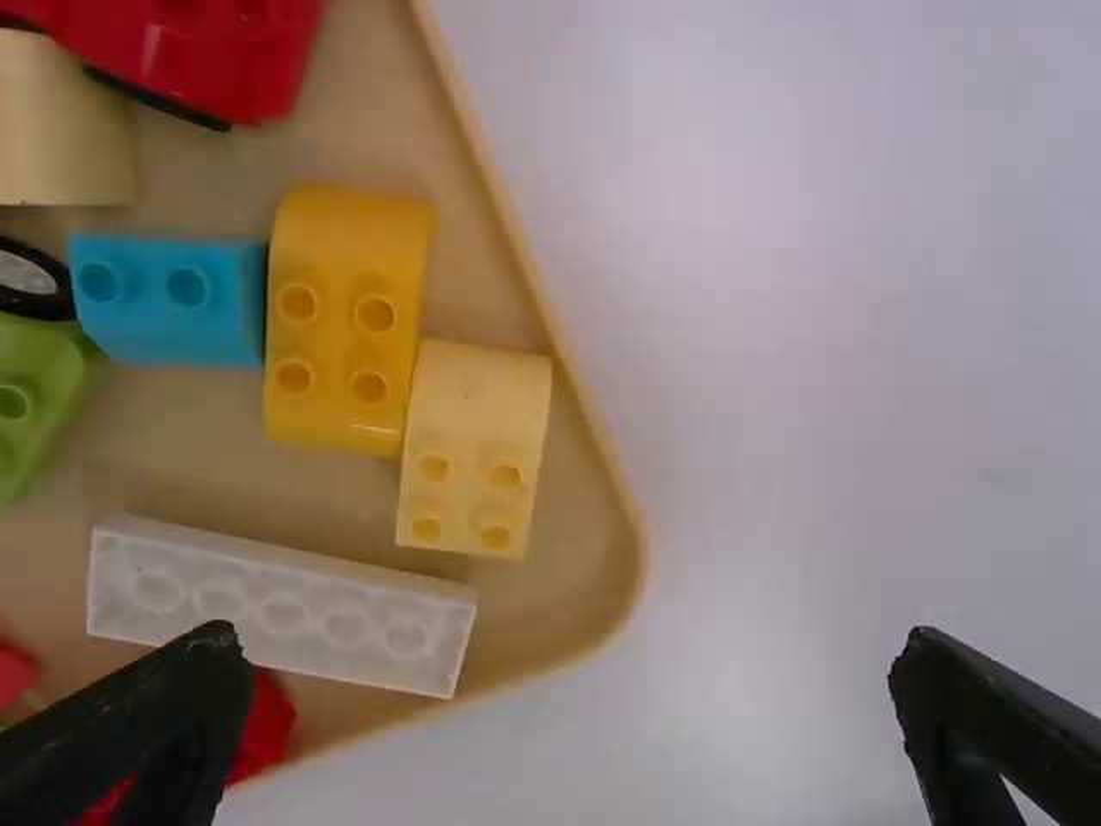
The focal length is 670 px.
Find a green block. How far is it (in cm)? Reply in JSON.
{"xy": [38, 388], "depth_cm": 14.5}
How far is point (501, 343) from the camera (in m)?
0.169
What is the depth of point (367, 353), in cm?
14.5
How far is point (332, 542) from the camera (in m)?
0.183
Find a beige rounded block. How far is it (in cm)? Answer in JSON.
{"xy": [67, 121], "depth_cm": 13.5}
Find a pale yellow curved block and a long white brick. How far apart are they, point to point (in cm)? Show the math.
Pale yellow curved block: pixel (477, 455), depth: about 15.4 cm
Long white brick: pixel (284, 603), depth: about 17.4 cm
Offset across the image: about 6.6 cm
Depth offset = 17.4 - 15.4 = 2.0 cm
Total distance = sqrt(offset across the image^2 + depth offset^2) = sqrt(6.6^2 + 2.0^2) = 6.9 cm
